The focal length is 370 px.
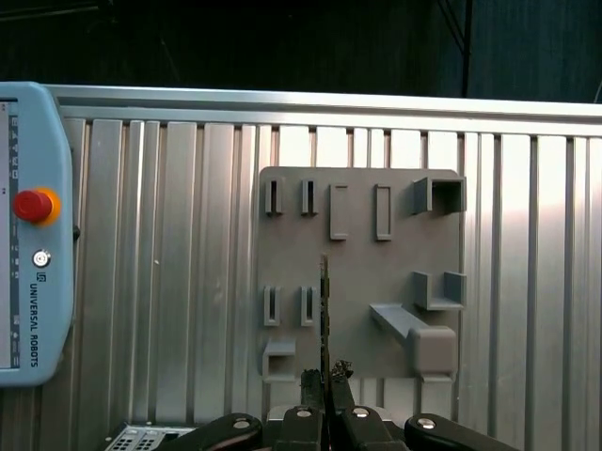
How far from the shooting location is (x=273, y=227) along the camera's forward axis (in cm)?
38.5

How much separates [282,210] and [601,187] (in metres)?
0.345

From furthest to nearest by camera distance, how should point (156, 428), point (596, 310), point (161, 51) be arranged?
point (161, 51)
point (596, 310)
point (156, 428)

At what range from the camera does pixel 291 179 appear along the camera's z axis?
38.6 centimetres

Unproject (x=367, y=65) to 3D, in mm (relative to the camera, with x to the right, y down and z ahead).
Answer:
(221, -539, 1209)

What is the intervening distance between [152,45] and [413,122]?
1.116 meters

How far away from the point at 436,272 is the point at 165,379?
11.95 inches

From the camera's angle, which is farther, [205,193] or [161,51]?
[161,51]

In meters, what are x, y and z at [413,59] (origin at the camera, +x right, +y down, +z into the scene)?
(0.372, -0.560, 1.211)

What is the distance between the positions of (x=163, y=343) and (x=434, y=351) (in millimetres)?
273

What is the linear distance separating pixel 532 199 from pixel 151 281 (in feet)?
1.355

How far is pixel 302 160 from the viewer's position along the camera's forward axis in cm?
39.2

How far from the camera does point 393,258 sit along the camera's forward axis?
1.263ft

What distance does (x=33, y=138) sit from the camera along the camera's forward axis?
0.354 metres

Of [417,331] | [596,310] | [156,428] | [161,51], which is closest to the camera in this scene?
[417,331]

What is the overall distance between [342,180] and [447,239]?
0.125 metres

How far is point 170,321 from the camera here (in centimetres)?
38.7

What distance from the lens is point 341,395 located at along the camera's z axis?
0.130 metres

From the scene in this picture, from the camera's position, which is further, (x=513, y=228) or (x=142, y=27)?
(x=142, y=27)

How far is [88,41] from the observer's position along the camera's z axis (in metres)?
1.197

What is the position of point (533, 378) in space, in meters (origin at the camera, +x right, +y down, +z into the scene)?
(0.248, 0.157, 0.390)

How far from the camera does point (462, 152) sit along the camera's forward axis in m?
0.399

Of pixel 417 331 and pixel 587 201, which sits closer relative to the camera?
pixel 417 331
